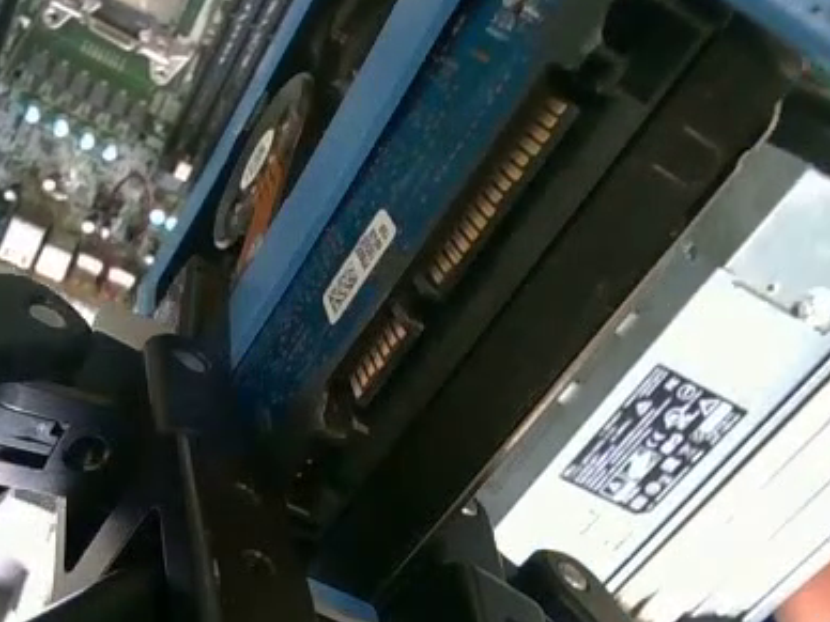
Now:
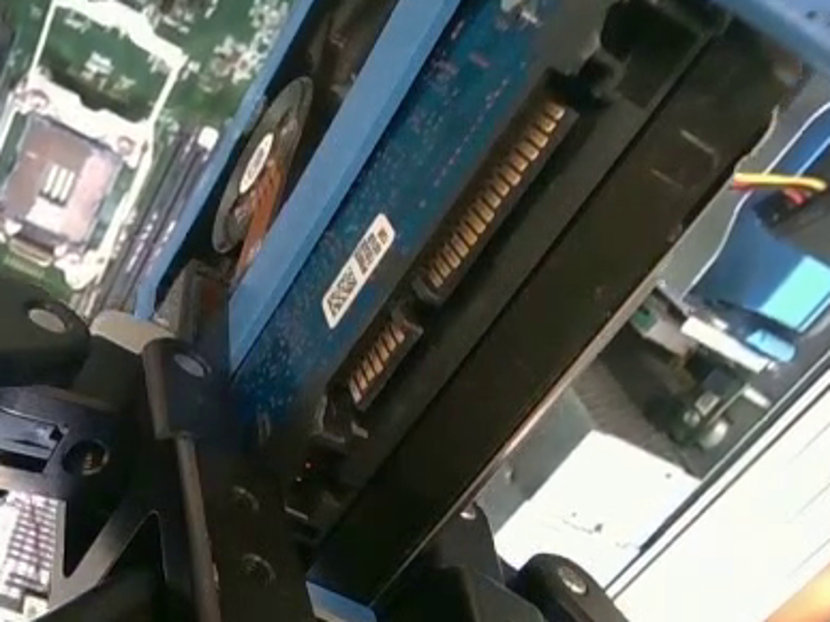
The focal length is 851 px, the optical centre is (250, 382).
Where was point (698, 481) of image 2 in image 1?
out of view
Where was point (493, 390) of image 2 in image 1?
on the gripper
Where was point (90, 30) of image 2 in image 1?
out of view
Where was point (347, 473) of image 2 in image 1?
moved
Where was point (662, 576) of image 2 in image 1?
out of view
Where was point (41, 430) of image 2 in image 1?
moved
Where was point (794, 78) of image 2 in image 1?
on the gripper
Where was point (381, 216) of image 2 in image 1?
moved
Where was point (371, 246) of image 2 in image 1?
moved
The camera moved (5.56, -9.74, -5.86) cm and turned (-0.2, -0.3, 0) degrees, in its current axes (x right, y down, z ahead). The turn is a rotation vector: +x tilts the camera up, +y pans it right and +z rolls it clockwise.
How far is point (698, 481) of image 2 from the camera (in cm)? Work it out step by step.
Same point in image 1: out of view, so can't triangulate
Depth by eye ≈ 36.8 cm
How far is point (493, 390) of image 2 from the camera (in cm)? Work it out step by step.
Same point in image 1: it moves with the camera, so can't triangulate
Depth by eye ≈ 9.8 cm
